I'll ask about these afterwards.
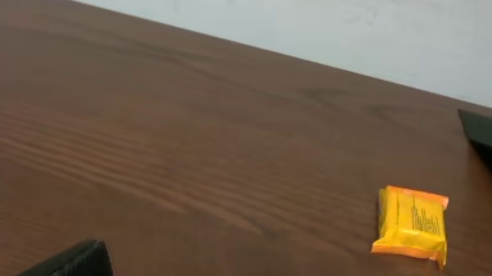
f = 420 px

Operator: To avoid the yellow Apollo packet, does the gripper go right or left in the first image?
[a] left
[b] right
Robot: [a]
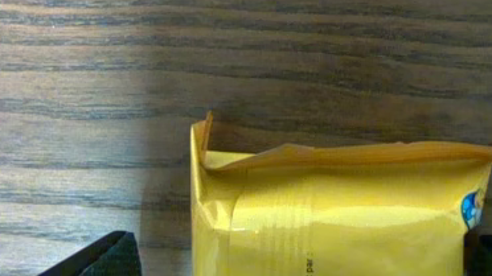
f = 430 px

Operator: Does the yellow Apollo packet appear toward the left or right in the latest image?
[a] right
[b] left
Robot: [a]
